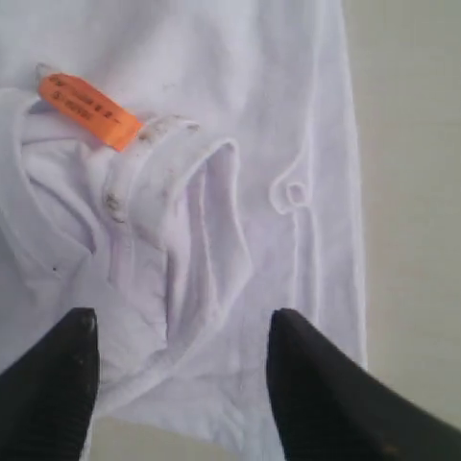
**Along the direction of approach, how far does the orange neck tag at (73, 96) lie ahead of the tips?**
Around 97 mm

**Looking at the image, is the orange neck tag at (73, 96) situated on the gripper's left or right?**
Left

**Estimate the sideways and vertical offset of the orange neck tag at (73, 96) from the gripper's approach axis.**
Left: 43 mm, then up: 48 mm

